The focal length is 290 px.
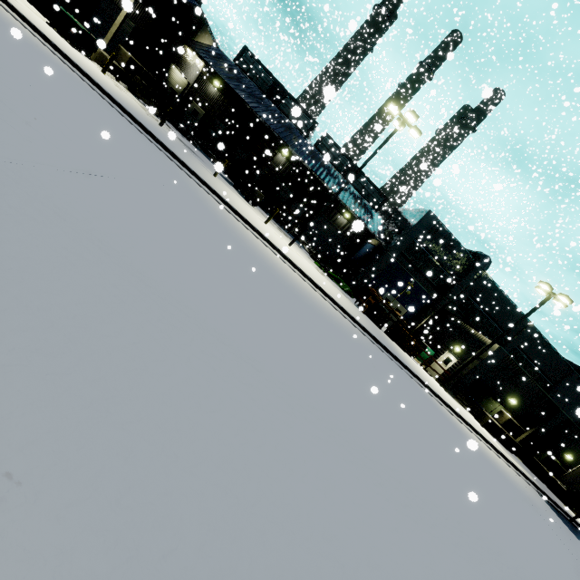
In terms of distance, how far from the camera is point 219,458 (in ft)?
8.59

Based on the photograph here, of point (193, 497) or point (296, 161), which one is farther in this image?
point (296, 161)

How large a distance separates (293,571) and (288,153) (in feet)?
109

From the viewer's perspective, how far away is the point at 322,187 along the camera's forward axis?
31969 mm

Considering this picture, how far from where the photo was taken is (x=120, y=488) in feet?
6.15

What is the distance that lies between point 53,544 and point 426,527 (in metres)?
5.01

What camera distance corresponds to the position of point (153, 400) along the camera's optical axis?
8.43ft

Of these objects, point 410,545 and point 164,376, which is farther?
point 410,545

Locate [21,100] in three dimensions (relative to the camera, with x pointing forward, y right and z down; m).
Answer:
(5.54, -5.13, -3.62)

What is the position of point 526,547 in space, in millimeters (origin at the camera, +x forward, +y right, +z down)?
(7457, 6070, 6630)

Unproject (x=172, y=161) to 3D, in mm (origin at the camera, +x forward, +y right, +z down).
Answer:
(12422, -5027, -5493)

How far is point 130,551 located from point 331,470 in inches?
104

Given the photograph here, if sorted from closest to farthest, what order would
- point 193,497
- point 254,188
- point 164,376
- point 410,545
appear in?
point 193,497
point 164,376
point 410,545
point 254,188

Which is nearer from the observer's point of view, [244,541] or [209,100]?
[244,541]

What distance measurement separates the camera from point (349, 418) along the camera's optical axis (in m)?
5.44

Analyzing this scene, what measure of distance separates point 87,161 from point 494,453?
75.9 feet

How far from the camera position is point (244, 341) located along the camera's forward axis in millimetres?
4668

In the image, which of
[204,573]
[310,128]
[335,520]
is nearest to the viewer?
[204,573]

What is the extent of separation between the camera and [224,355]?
3932 millimetres

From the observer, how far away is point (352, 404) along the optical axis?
20.1ft

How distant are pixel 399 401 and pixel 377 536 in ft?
21.8

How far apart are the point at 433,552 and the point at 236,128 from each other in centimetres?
3406

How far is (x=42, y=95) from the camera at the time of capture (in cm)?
659
